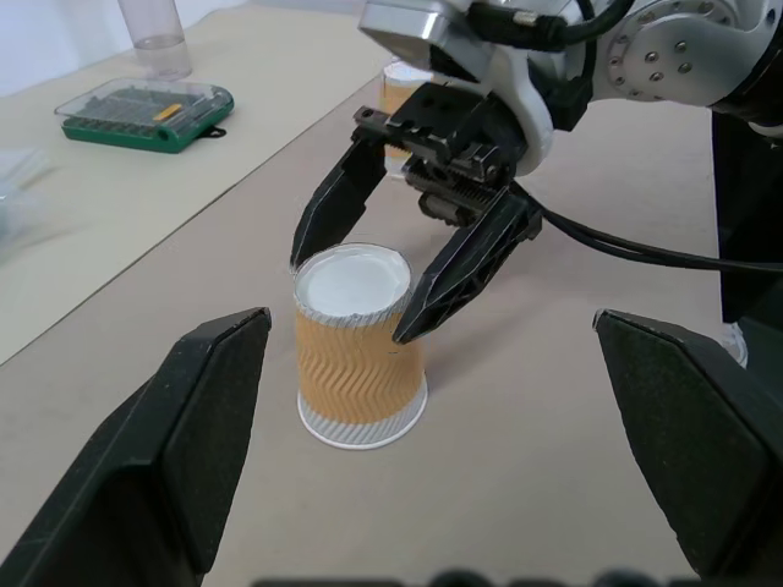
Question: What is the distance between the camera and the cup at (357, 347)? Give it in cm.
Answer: ~19.3 cm

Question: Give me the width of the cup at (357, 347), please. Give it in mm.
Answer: ~53 mm

